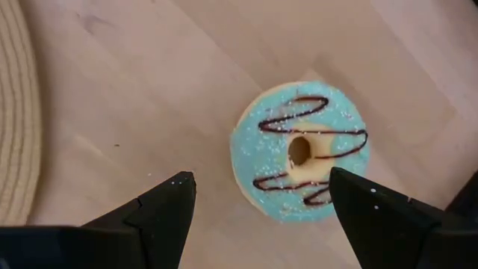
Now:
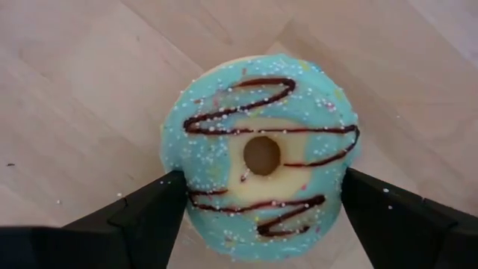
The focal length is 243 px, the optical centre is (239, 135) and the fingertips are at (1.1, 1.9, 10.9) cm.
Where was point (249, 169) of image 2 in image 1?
[292, 160]
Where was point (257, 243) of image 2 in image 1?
[303, 210]
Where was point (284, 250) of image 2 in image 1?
[317, 215]
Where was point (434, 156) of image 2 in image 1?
[411, 157]
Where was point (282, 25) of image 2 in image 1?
[315, 57]
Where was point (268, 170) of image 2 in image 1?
[300, 161]
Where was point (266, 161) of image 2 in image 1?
[298, 155]
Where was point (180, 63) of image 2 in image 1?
[242, 78]
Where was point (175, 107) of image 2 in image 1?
[252, 113]
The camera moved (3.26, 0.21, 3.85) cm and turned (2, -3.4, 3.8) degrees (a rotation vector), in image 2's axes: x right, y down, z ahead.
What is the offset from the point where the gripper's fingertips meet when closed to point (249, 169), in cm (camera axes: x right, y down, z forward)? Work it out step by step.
Match in image 1: (292, 160)
Lens distortion: small
Without the rotation = (292, 160) rotated by (-2, 3.4, -3.8) degrees = (309, 165)
Disparity in x = 309 - 249 = 60 px
Pixels from centre = 309 - 239 = 70 px
Depth = (focal length × move right - pixels from centre × move ahead) / disparity = (243 × 3.26 - 70 × 3.85) / 60 = (792.18 - 269.5) / 60 = 522.68 / 60 = 8.7 cm
Right of the camera = (x - centre x) × depth / focal length = (249 - 239) × 8.7 / 243 = 0.4 cm
Down from the camera = (y - centre y) × depth / focal length = (169 - 135) × 8.7 / 243 = 1.2 cm
From the fingertips = (right, down, depth) - fingertips = (0.4, 1.2, 8.7) - (1.1, 1.9, 10.9) = (-0.7, -0.7, -2.2) cm
Between the fingers? maybe
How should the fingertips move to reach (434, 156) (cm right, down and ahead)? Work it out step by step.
Match in image 1: (411, 157)
Lens distortion: small
Without the rotation = (411, 157) rotated by (-2, 3.4, -3.8) degrees = (436, 154)
Disparity in x = 436 - 434 = 2 px, too small to triangulate
Depth by eye ≈ 11.6 cm
Right of the camera = (x - centre x) × depth / focal length = (434 - 239) × 11.6 / 243 = 9.3 cm
Down from the camera = (y - centre y) × depth / focal length = (156 - 135) × 11.6 / 243 = 1.0 cm
From the fingertips = (right, down, depth) - fingertips = (9.3, 1.0, 11.6) - (1.1, 1.9, 10.9) = (8.2, -0.9, 0.7) cm
Between the fingers? no
